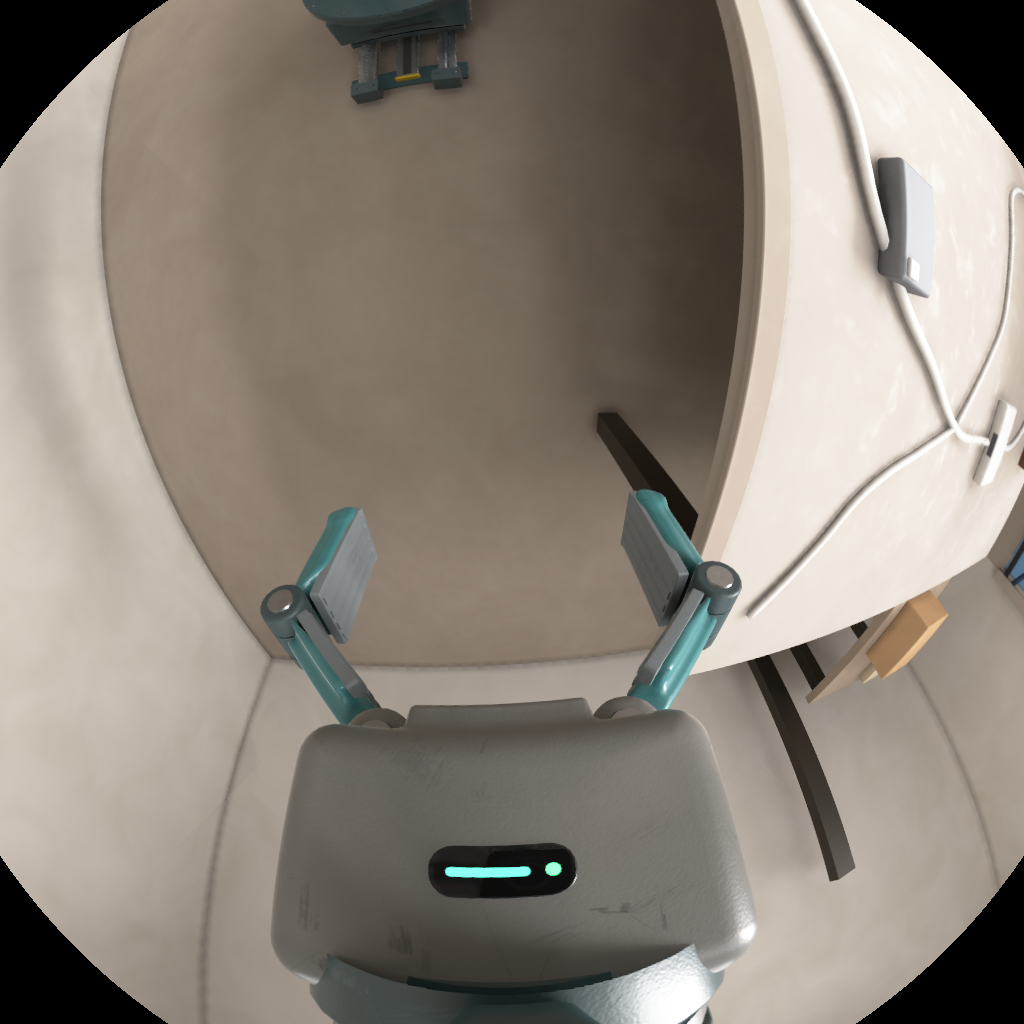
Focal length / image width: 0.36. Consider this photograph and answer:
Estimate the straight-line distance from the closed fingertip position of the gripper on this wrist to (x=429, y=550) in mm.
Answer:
1192

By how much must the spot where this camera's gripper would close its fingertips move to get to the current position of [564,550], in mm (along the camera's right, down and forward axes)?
(194, 133, 1183)

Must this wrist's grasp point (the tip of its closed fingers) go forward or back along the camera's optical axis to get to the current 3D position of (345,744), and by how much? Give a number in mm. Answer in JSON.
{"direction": "back", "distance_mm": 90}

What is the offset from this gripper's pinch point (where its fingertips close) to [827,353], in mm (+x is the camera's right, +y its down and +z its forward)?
(287, -146, 89)

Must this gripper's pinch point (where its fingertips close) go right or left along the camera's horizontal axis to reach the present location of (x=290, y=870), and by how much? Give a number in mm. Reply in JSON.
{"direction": "left", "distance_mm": 25}

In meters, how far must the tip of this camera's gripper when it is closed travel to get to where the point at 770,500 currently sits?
0.32

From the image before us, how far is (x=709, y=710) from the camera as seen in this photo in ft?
4.64

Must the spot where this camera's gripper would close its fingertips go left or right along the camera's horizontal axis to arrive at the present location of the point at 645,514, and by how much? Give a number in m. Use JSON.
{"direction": "right", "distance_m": 0.050}

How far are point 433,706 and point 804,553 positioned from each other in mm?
492

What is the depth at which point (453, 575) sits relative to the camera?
4.468 feet

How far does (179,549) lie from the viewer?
3.676 ft

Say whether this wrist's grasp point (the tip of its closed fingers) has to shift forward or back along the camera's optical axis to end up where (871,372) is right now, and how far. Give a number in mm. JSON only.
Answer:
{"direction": "forward", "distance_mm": 94}

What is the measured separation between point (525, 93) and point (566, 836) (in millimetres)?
1166

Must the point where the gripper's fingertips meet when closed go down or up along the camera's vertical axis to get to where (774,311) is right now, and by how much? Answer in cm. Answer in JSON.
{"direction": "up", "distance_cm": 15.8}

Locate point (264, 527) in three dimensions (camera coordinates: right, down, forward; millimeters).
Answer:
(-935, 59, 1190)

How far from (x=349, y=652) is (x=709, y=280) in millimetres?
2101

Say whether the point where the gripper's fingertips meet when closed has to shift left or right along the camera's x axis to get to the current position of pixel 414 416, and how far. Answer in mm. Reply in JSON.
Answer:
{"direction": "left", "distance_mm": 270}

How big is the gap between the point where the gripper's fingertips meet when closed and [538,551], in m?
1.19

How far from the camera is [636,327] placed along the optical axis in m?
0.88

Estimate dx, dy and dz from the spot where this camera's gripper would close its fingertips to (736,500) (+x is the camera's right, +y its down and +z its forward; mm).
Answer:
(217, -15, 170)
